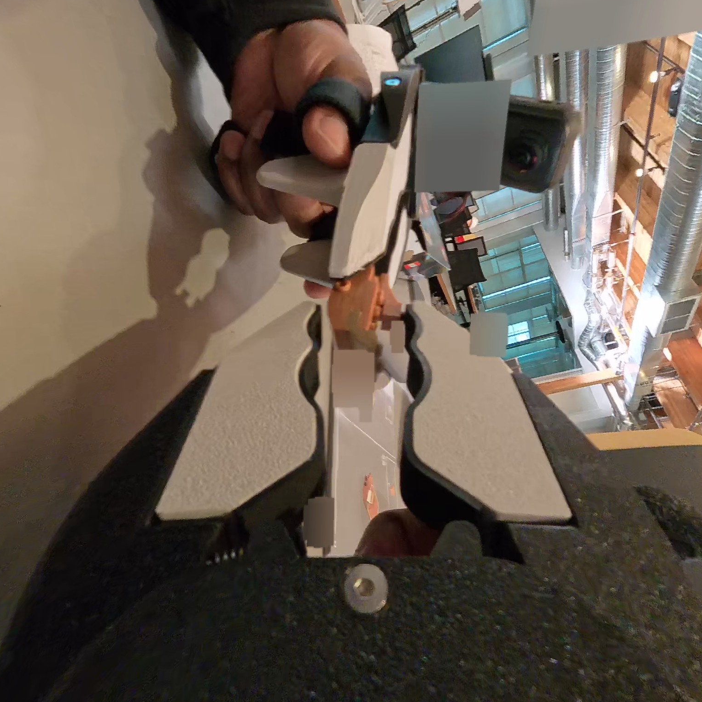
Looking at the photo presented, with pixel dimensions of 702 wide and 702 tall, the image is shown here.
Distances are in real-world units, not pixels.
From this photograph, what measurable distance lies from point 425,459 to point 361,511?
0.23 metres

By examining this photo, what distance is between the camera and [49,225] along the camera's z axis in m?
0.13

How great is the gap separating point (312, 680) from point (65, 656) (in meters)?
0.03

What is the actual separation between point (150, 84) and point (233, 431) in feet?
0.69

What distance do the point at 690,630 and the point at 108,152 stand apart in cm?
22.1

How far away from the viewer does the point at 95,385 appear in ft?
0.43

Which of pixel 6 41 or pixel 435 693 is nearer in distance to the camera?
pixel 435 693

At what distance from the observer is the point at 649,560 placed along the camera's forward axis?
0.187ft

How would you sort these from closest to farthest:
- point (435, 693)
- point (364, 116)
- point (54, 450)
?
point (435, 693)
point (54, 450)
point (364, 116)

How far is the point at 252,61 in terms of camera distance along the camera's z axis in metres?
0.19

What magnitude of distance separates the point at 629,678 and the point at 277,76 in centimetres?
23.6

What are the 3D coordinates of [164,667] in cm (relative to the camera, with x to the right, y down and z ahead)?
(-2.1, 3.6, 4.5)

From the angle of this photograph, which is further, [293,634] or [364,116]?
[364,116]

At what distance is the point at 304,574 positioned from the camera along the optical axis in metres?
0.05

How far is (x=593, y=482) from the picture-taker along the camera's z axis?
0.223ft

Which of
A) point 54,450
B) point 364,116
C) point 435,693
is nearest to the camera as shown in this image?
point 435,693

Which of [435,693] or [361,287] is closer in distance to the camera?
[435,693]

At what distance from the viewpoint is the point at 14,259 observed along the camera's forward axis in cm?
11.8

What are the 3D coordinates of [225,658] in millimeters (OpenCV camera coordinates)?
(-14, 36, 46)

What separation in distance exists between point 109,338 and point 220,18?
18.7cm

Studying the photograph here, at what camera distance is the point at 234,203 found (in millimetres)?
234

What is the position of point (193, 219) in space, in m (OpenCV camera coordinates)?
(-0.082, -0.070, 0.196)

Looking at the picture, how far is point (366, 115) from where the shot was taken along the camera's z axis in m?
0.15
